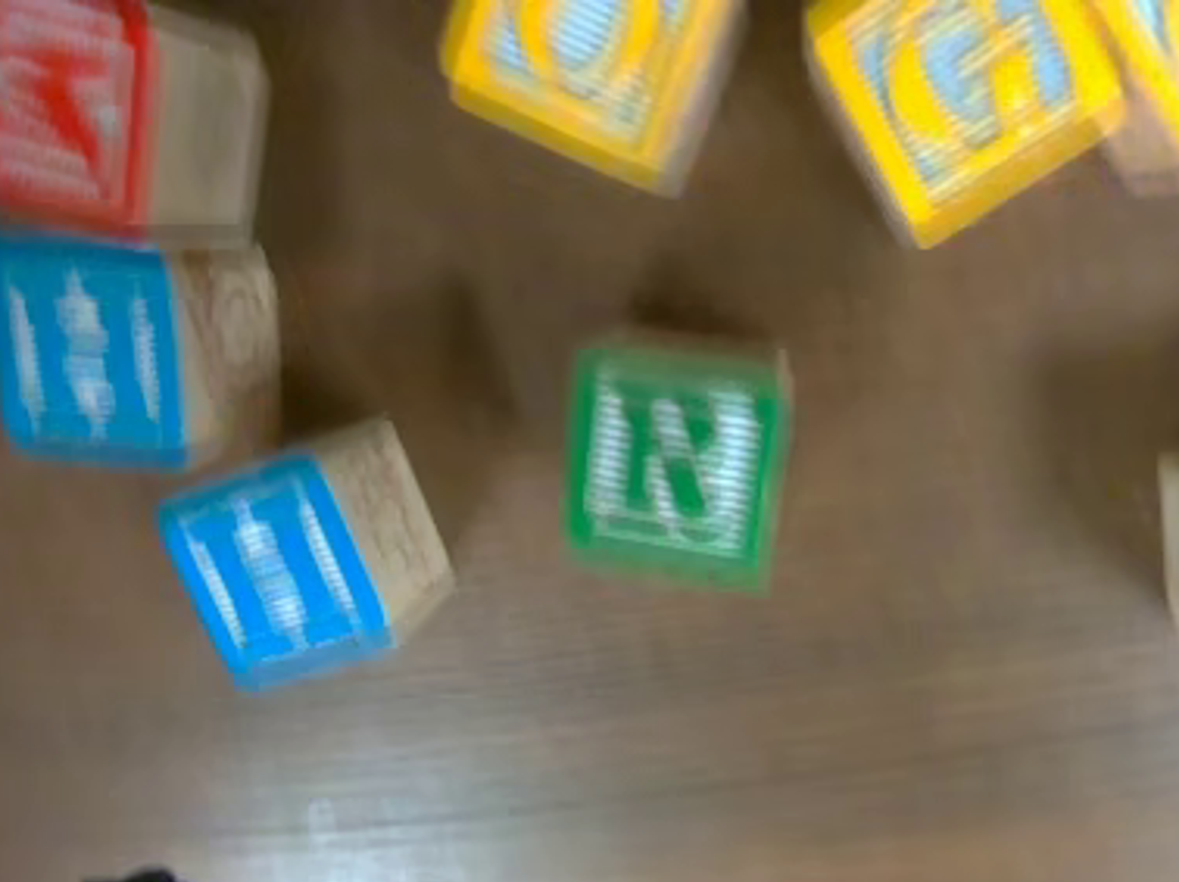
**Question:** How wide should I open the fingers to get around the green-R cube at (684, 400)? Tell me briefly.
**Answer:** Best guess: 3.1 centimeters.

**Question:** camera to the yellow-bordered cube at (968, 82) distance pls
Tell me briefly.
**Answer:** Approximately 12.8 centimeters.

